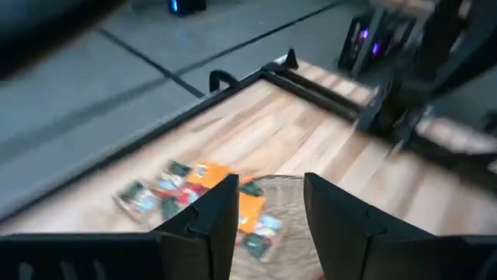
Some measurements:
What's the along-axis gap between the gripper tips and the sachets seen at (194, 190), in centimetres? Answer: 31.1
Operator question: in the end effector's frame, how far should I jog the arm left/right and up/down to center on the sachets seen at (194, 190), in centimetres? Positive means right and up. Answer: -11.4, -18.8
